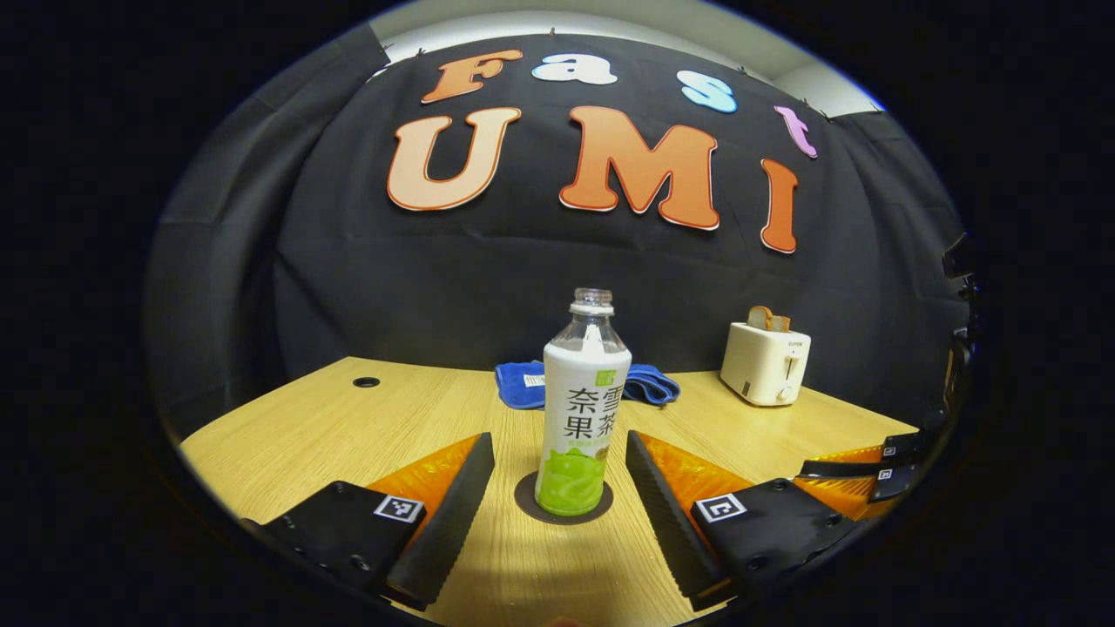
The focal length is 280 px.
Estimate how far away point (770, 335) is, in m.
0.41
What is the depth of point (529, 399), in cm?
45.3
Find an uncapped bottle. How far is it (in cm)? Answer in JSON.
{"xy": [582, 409], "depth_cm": 17.4}
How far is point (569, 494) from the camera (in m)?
0.19
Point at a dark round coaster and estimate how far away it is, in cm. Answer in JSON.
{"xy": [533, 509], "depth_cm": 20.4}
